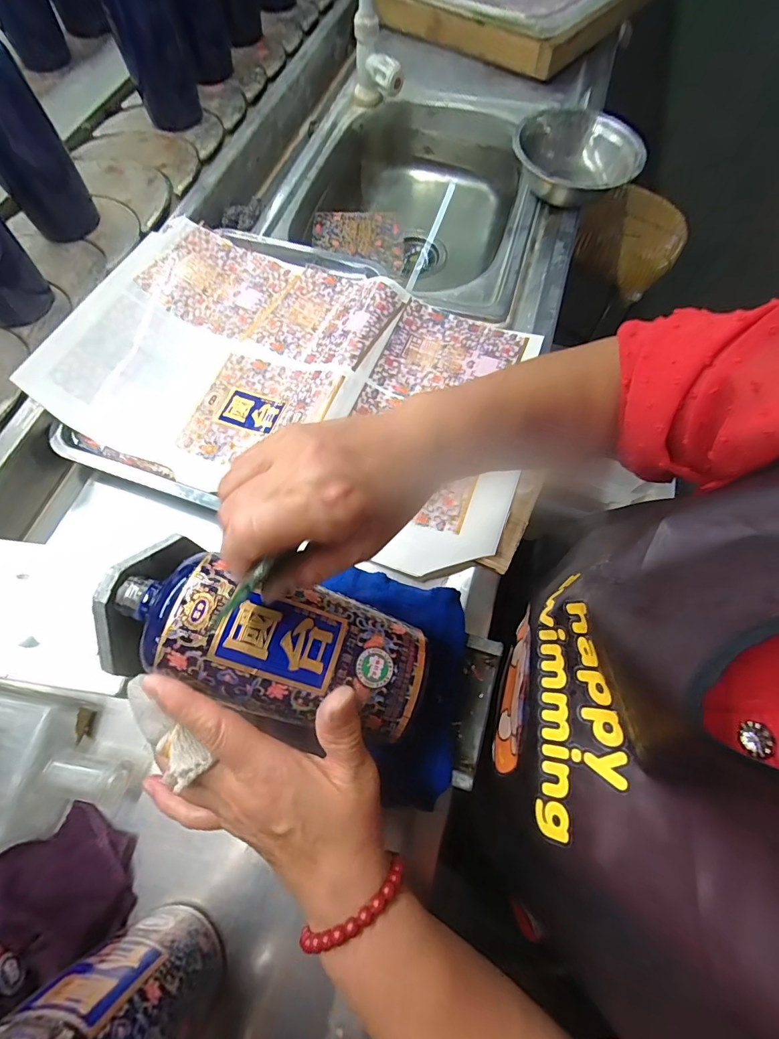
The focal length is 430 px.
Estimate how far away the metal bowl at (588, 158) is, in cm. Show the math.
Opposite edges: (514, 153), (647, 153)
Actual size ≈ 17.6 cm
Apparent size = 647 - 514 = 133 px
Distance = focal length · actual size / apparent size = 430 · 17.6 / 133 = 56.9 cm
